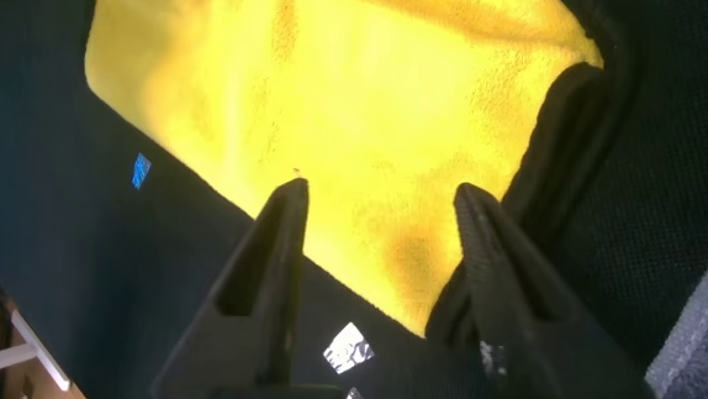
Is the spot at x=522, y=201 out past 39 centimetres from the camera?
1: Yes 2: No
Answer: 2
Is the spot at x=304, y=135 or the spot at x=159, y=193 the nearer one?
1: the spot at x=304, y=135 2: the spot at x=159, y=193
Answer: 1
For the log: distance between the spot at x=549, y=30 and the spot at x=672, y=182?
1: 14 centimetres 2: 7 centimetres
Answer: 2
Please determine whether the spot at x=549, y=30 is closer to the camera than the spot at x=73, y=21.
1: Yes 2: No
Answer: 1
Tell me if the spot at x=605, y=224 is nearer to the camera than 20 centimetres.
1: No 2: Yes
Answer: 2
